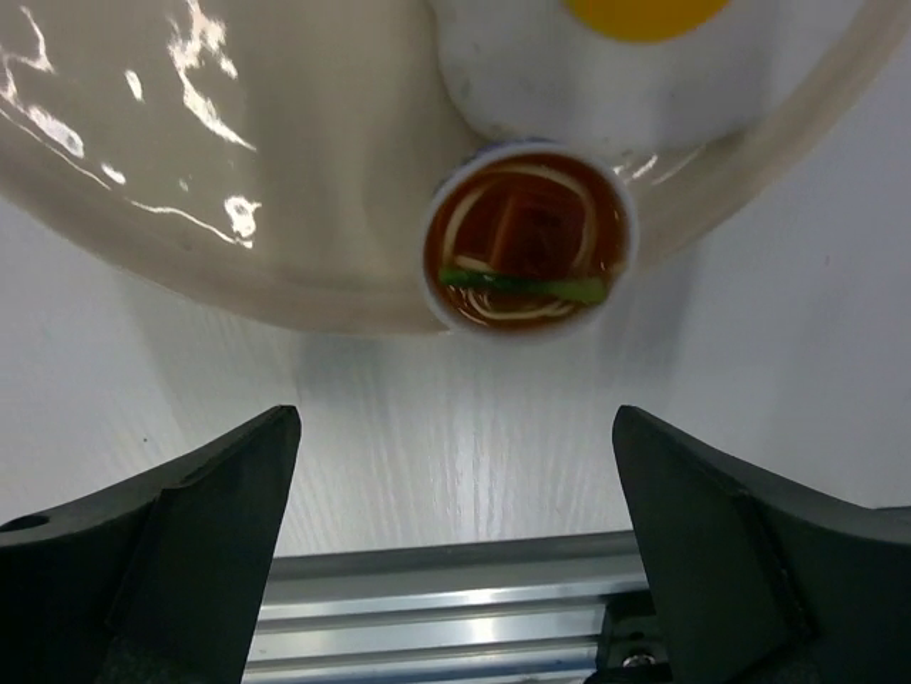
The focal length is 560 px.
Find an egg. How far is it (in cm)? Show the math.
Location: (612, 79)
Edge pixels: (444, 79), (804, 79)
Apparent size = 804 - 444 = 360 px
Real size ≈ 7.7 cm
Distance = focal length × real size / apparent size = 560 × 7.7 / 360 = 12.0 cm
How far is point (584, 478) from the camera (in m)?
0.183
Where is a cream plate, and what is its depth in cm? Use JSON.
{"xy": [248, 153], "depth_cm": 12.0}
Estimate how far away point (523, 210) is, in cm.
10.2
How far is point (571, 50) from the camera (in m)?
0.113
